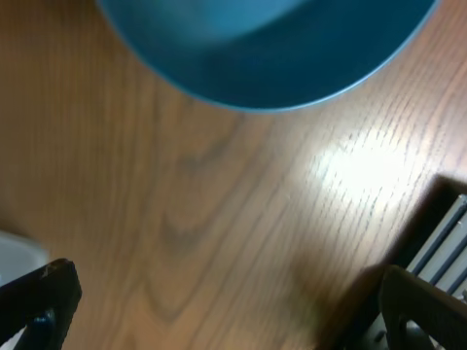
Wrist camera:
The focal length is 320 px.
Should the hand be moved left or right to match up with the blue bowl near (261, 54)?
right

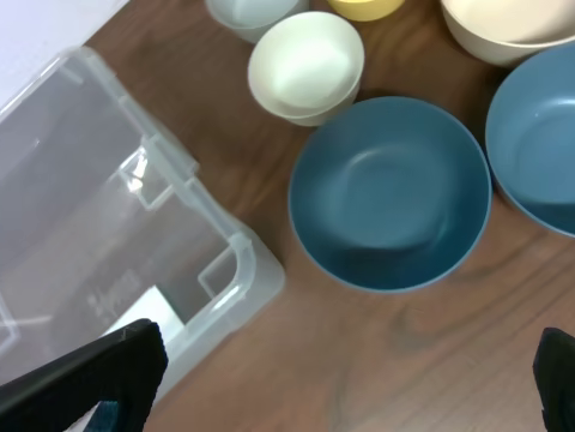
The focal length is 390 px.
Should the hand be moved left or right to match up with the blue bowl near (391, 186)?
right

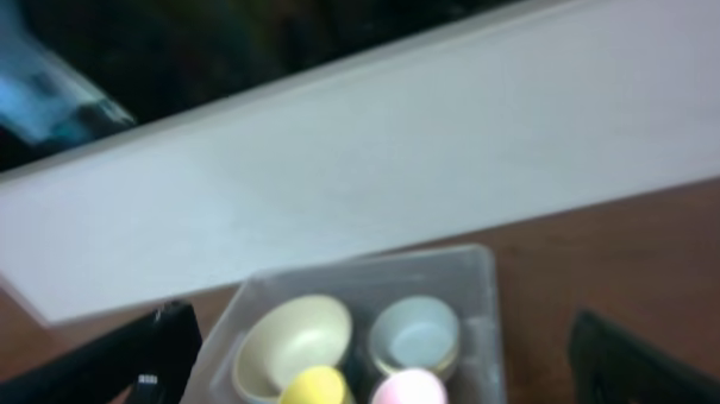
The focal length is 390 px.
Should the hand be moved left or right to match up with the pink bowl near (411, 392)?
right

